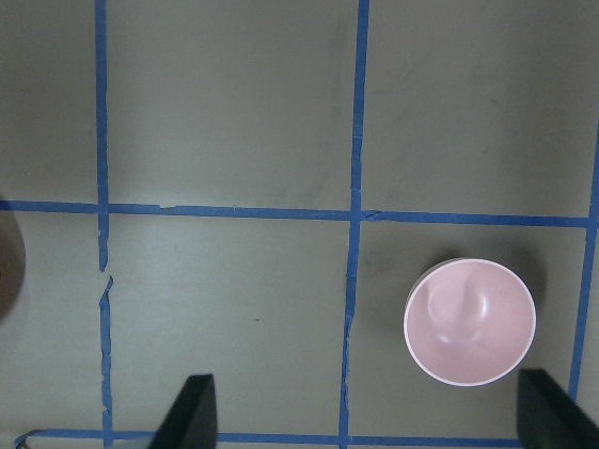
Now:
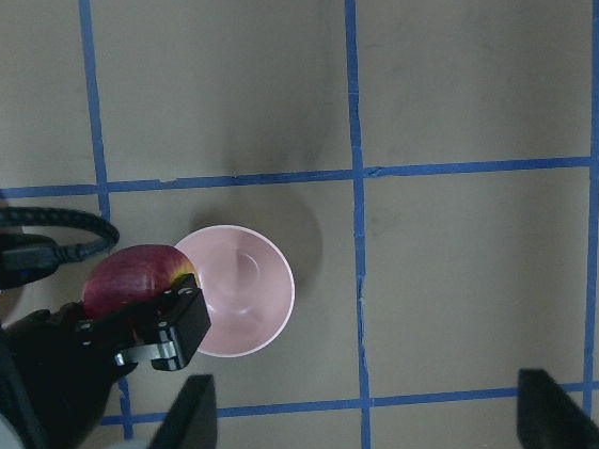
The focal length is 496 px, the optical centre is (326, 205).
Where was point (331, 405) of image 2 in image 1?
[309, 439]
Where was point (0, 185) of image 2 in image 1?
[4, 197]
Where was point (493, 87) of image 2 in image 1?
[497, 143]
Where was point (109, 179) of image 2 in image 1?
[110, 200]
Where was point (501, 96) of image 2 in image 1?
[503, 152]
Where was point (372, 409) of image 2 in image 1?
[349, 446]
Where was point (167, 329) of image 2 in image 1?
moved
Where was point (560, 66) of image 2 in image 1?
[565, 127]
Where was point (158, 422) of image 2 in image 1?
[138, 440]
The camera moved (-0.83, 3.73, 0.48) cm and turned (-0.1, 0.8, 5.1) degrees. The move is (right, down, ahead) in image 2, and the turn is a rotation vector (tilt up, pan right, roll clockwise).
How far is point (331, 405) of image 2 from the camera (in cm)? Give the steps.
Match in image 1: (309, 439)
Lens distortion: small
With the camera's turn undone = (309, 439) rotated by (0.1, -0.8, -5.1) degrees = (323, 439)
Parallax in y = 439 - 405 = 34 px
Pixels from centre = 439 - 205 = 234 px
Depth = (focal length * move down - pixels from centre * move ahead) / parallax = (496 * 3.73 - 234 * 0.48) / 34 = (1850.08 - 112.32) / 34 = 1737.76 / 34 = 51.1 cm
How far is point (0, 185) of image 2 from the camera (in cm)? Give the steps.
Match in image 1: (4, 197)
Lens distortion: small
With the camera's turn undone = (4, 197) rotated by (0.1, -0.8, -5.1) degrees = (-5, 225)
Parallax in y = 225 - 185 = 40 px
Pixels from centre = 225 - 205 = 20 px
Depth = (focal length * move down - pixels from centre * move ahead) / parallax = (496 * 3.73 - 20 * 0.48) / 40 = (1850.08 - 9.6) / 40 = 1840.48 / 40 = 46.0 cm
